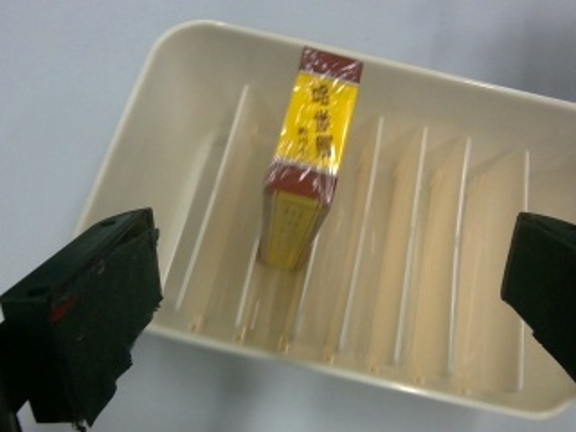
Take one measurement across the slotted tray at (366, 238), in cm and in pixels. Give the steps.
Physical size ≈ 15.0 cm
Edge pixels: (336, 372), (405, 67)
Size in the image = √((405 − 336)² + (372 − 67)²) = 313 px
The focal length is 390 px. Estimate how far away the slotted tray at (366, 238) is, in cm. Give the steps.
Depth = focal length × physical size / size in the image = 390 × 15.0 / 313 = 18.7 cm
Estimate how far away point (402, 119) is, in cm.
22.1
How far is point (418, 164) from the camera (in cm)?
22.6
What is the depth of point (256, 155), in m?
0.26
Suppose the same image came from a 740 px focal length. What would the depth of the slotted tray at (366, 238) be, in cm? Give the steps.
Depth = focal length × physical size / size in the image = 740 × 15.0 / 313 = 35.5 cm
